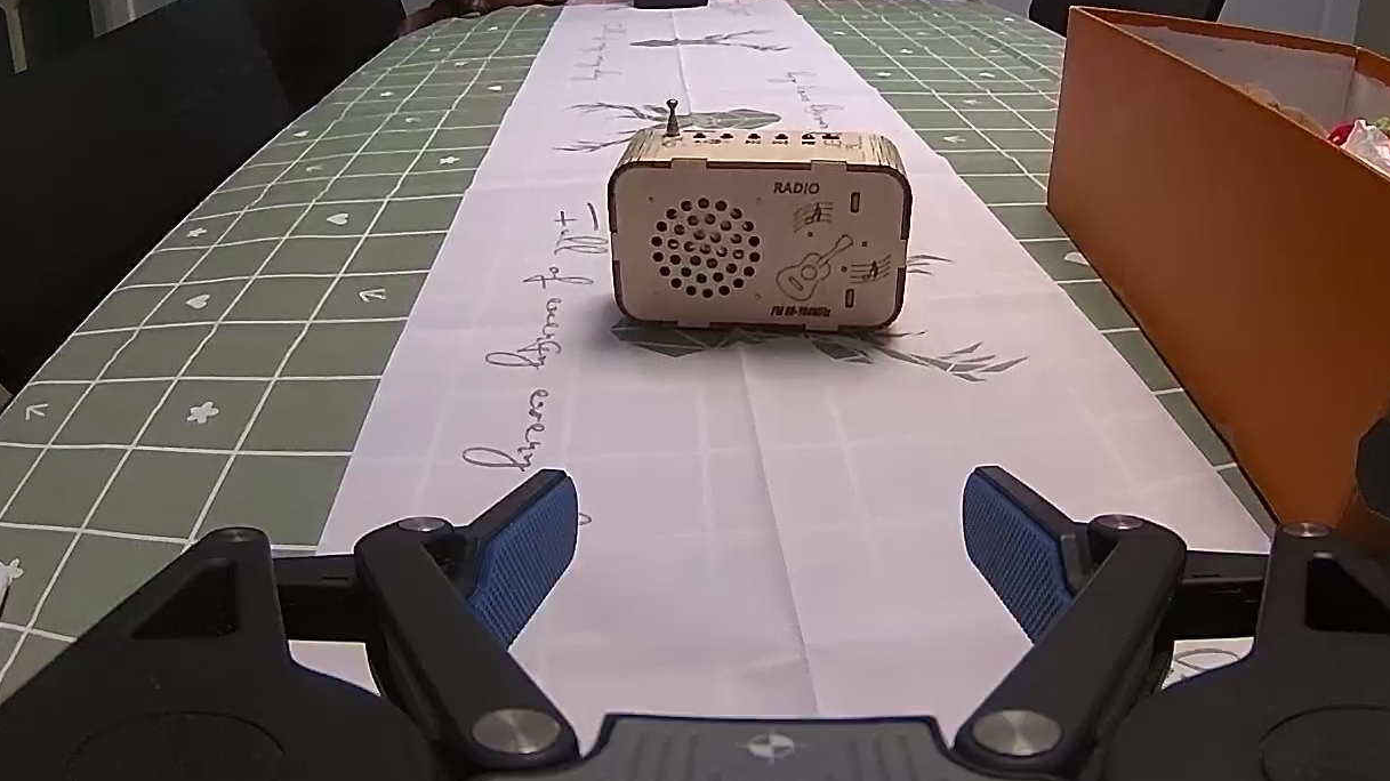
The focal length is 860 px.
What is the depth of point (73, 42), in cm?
113.9
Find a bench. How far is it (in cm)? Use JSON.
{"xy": [90, 156], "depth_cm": 38.8}
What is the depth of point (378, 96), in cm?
68.3
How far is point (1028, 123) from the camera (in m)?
0.620
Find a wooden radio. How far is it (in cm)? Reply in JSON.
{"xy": [761, 239], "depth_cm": 32.7}
